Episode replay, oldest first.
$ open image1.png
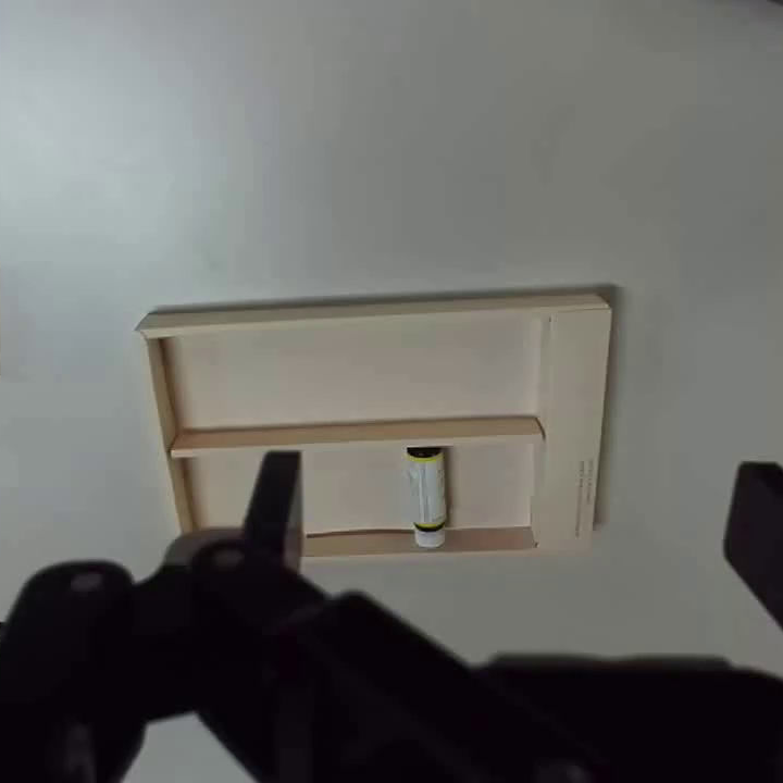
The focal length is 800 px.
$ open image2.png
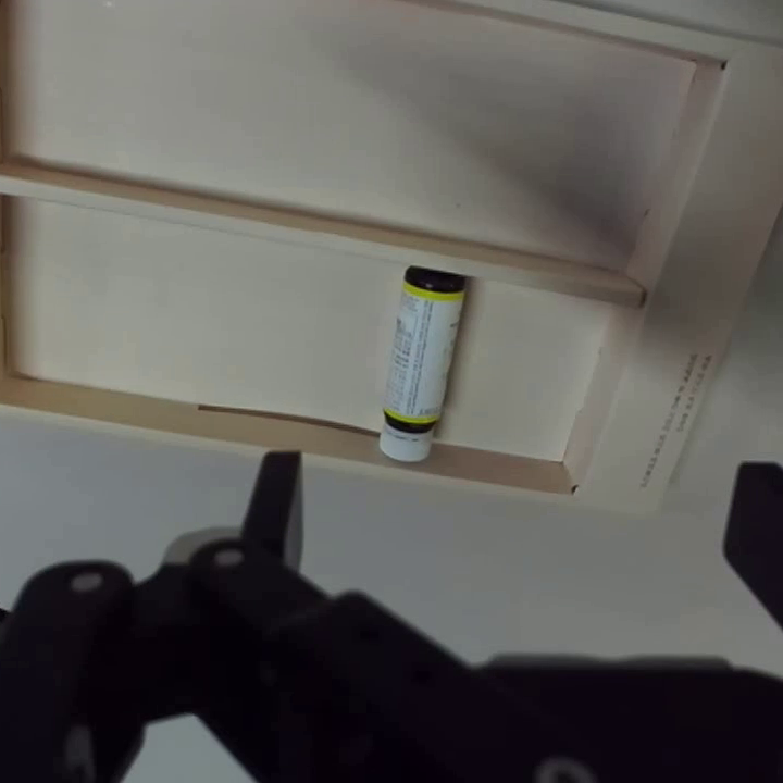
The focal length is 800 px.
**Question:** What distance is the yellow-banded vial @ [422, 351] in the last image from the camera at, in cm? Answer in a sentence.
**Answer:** By my estimate, the yellow-banded vial @ [422, 351] in the last image is 30.5 cm from the camera.

